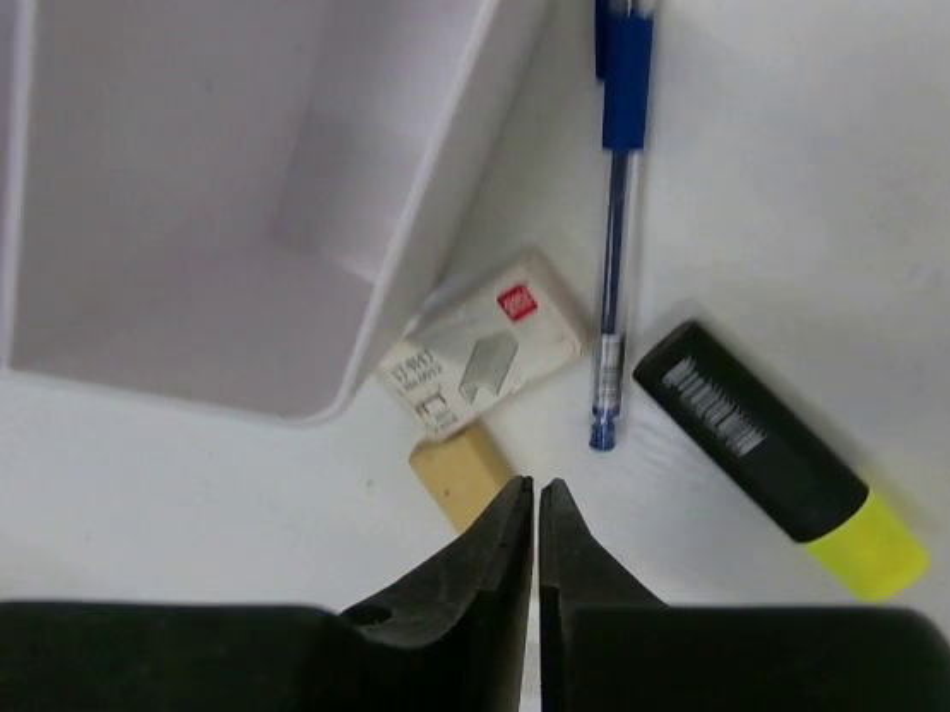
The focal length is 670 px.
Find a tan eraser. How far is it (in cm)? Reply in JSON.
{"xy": [459, 474], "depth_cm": 20.2}
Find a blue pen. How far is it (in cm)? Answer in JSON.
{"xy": [617, 257], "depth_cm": 17.5}
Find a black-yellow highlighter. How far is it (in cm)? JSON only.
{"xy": [771, 454], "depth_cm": 18.7}
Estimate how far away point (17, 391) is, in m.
0.218
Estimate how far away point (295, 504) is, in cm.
22.9
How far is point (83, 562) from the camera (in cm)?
25.2
